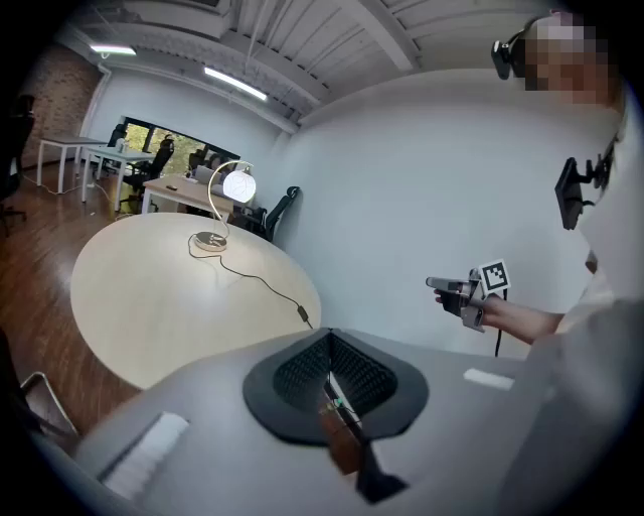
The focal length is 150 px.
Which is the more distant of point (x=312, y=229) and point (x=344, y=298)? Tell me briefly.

My answer is point (x=312, y=229).

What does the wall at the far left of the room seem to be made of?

It seems to be made of brick.

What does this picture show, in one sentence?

It shows a wide fisheye view of an office room with a pale round table, some desks and chairs, and a person wearing equipment on the right.

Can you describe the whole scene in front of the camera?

A fisheye view shows an office with a pale round table holding a lit lamp with a curved stem, and desks and black chairs stand further back near a window. On the right, a person with a blurred face wears head-mounted gear and has a device with a black-and-white square marker at one hand. A dark gripper-like part is at the bottom of the view.

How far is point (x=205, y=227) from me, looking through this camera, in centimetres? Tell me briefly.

70.6 cm, roughly.

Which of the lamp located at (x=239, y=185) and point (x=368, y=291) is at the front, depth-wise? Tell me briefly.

The lamp located at (x=239, y=185) is closest.

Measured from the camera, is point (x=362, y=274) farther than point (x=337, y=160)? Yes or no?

no

